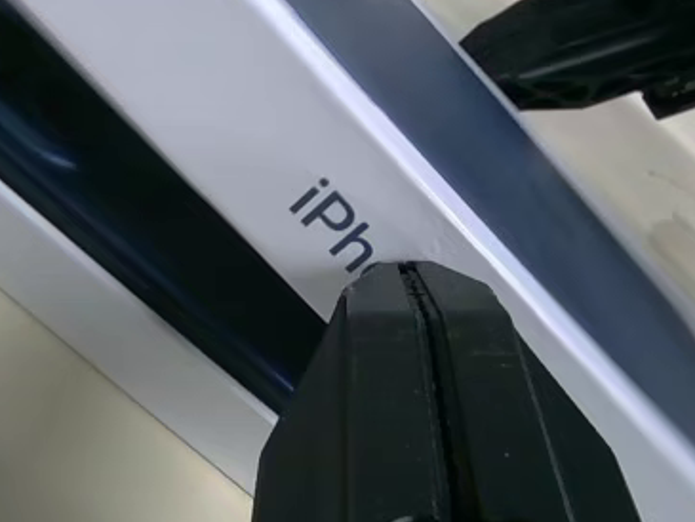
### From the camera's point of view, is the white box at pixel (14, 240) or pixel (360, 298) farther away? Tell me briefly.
The white box at pixel (14, 240) is farther.

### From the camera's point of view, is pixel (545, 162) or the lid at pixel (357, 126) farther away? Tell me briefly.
Pixel (545, 162) is farther.

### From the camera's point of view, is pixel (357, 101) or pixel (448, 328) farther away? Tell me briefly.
Pixel (357, 101) is farther.

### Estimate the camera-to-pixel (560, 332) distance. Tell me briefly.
Roughly 106 millimeters from the viewpoint.

